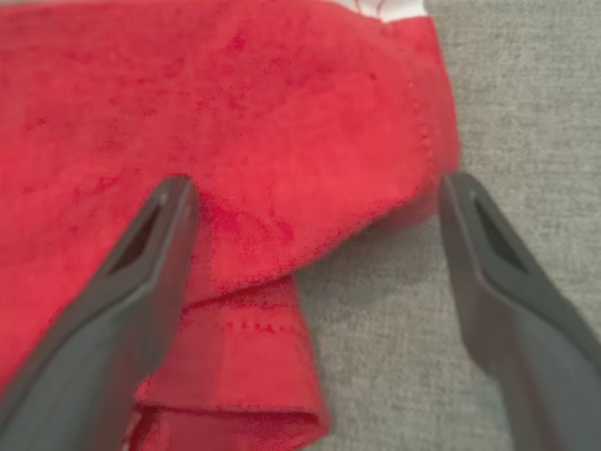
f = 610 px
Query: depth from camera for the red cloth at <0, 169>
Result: 13.3 cm
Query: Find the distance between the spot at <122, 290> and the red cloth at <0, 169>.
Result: 7.0 cm
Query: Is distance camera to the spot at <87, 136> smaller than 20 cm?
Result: yes
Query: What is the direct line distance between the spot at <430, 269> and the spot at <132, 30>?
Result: 8.5 cm
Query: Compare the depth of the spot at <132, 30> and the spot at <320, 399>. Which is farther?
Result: the spot at <132, 30>
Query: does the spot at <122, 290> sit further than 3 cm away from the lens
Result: yes
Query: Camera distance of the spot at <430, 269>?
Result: 12.0 cm
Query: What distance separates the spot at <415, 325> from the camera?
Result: 11.6 cm
